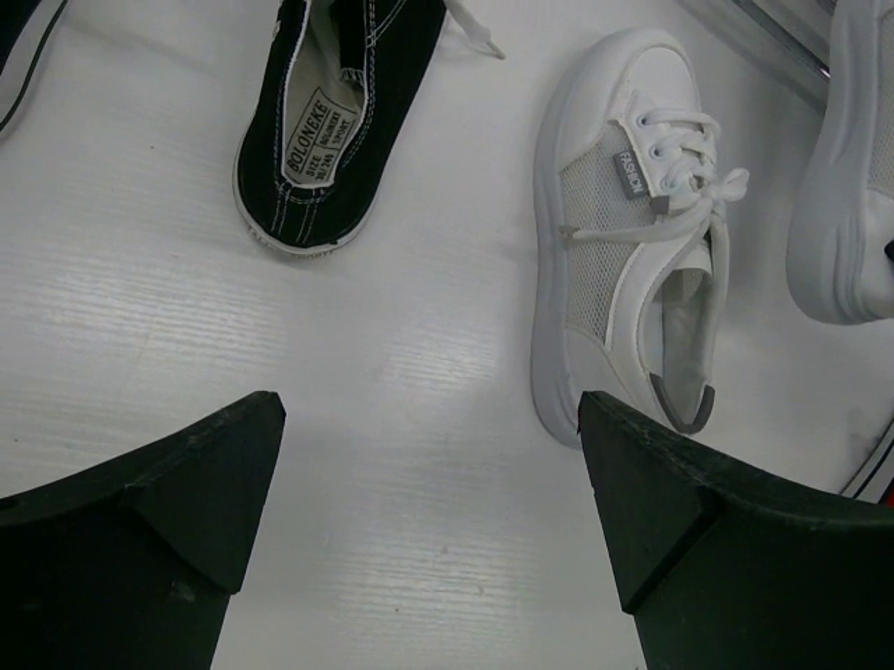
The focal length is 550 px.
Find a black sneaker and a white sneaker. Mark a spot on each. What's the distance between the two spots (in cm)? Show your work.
Black sneaker: at (349, 59), depth ≈ 24.5 cm
White sneaker: at (632, 196), depth ≈ 26.7 cm
Offset in the image plane ≈ 14.6 cm
Depth offset = 26.7 - 24.5 = 2.2 cm
Straight-line distance = sqrt(offset in the image plane^2 + depth offset^2) = sqrt(14.6^2 + 2.2^2) = 14.8 cm
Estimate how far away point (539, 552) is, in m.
0.297
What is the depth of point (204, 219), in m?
0.253
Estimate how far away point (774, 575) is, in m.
0.062
